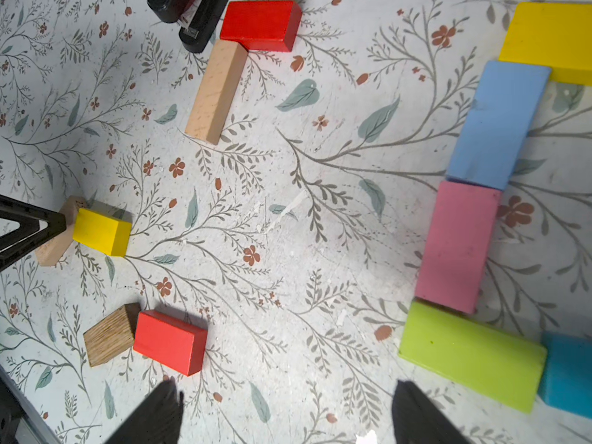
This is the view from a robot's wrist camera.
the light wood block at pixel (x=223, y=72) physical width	28 mm
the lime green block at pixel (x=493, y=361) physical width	30 mm
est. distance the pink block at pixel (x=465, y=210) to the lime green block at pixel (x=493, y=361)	70 mm
